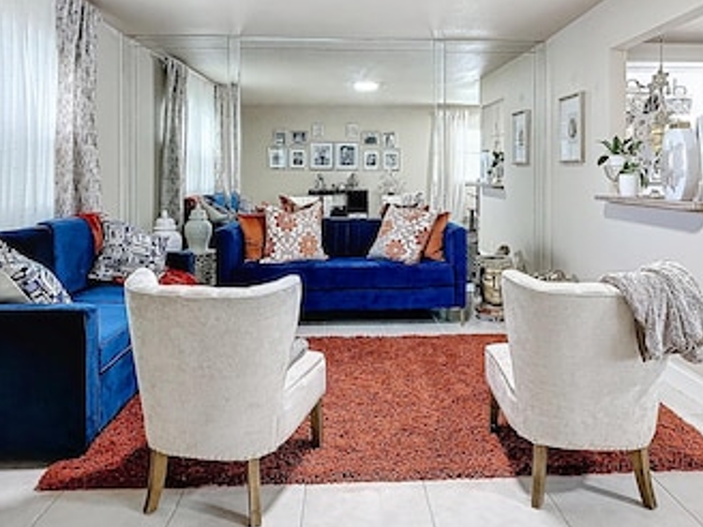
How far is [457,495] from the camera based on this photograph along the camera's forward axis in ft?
8.64

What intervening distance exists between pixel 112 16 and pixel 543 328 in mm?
4533

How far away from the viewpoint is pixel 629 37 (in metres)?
4.23

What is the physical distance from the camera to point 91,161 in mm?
4778

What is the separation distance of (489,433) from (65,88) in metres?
3.50

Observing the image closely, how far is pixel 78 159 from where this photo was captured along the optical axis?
4693 mm

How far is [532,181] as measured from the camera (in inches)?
257

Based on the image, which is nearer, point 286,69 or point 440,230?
point 440,230

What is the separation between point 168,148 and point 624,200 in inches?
180

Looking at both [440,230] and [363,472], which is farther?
[440,230]

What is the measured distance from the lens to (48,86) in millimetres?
4269

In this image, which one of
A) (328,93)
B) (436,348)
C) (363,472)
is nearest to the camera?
(363,472)

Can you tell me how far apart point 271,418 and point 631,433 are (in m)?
1.30

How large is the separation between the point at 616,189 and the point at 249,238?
9.62 feet

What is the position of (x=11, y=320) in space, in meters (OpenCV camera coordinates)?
(-1.39, 0.22, 2.83)

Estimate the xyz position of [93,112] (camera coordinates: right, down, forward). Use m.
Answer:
(-1.93, -1.15, 4.90)

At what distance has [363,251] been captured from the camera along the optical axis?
605 centimetres

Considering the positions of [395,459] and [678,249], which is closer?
[395,459]

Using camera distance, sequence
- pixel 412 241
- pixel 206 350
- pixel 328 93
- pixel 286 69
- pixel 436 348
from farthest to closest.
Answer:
pixel 328 93 > pixel 286 69 > pixel 412 241 > pixel 436 348 > pixel 206 350

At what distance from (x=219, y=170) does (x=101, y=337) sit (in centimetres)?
363

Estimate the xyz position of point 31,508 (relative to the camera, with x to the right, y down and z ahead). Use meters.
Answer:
(-1.16, 0.87, 2.60)

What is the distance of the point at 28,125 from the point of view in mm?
4022

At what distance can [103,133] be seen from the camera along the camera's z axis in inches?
217
